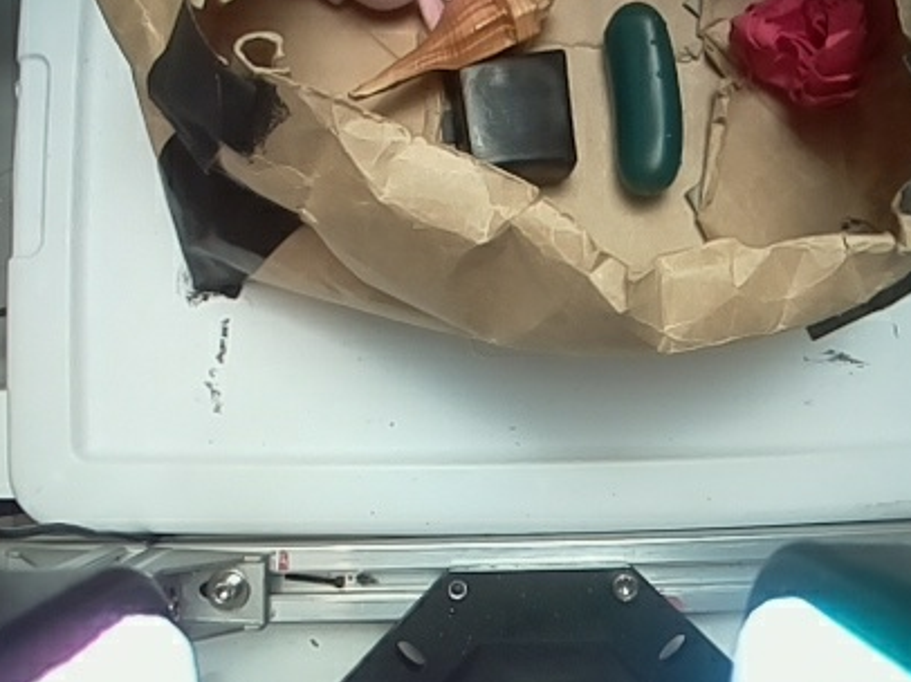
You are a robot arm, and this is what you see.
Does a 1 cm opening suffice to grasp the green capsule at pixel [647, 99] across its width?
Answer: no
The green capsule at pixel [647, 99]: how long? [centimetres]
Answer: about 7.6 cm
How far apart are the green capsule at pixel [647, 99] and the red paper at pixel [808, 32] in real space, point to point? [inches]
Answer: about 2.4 in
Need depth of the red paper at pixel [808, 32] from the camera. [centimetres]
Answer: about 26.2 cm
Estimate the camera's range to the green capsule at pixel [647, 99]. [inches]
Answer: about 11.0 in
